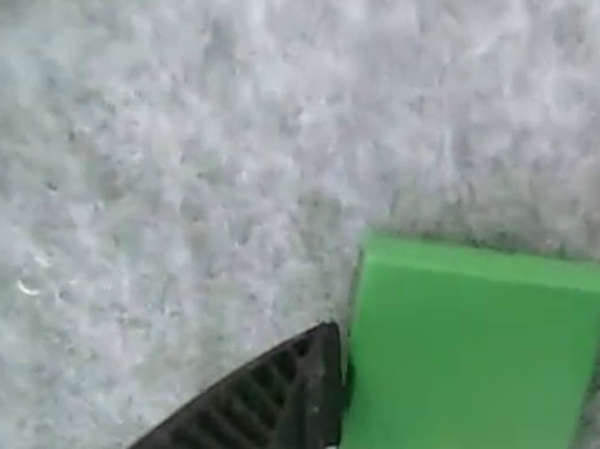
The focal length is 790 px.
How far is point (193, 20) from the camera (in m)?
0.108
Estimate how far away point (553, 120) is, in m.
0.111
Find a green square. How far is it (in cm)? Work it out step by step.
Location: (472, 355)
Endpoints: (347, 347), (592, 381)
Apparent span = √((592 - 347)² + (381 - 347)²) = 247 px
Real span ≈ 3.6 cm
Distance = focal length · real span / apparent span = 790 · 3.6 / 247 = 11.5 cm
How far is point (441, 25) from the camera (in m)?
0.107
